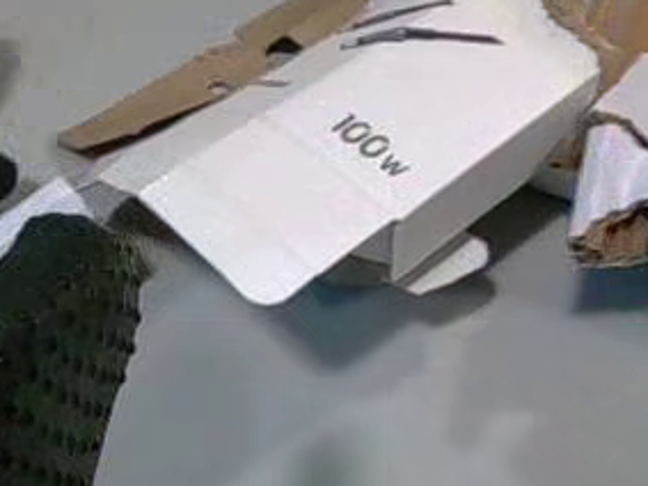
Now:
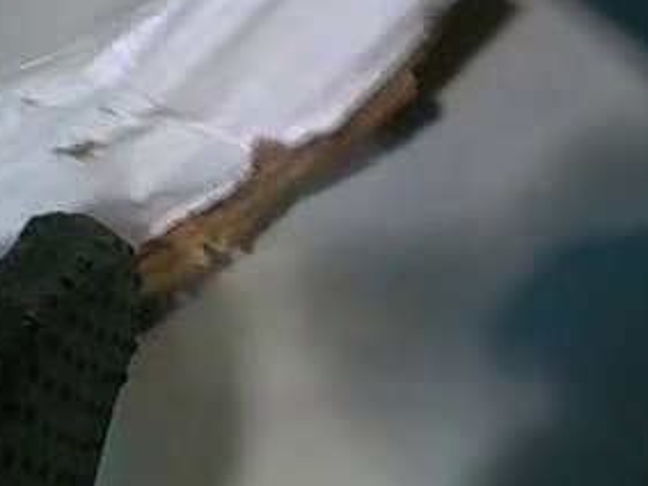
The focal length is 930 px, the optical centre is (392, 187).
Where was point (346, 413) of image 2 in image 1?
hidden
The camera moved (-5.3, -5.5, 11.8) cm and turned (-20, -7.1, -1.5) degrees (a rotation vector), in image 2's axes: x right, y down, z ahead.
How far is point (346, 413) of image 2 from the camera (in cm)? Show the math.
Match in image 1: hidden, so can't triangulate
Depth ≈ 9.7 cm
